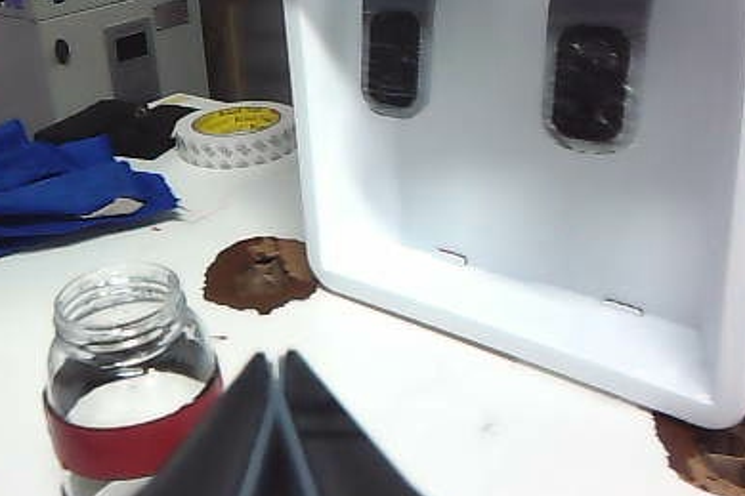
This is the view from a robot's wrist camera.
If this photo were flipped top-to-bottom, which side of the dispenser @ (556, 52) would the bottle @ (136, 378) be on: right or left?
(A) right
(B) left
B
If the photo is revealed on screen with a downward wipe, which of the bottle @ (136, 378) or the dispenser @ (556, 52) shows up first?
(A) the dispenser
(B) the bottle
A
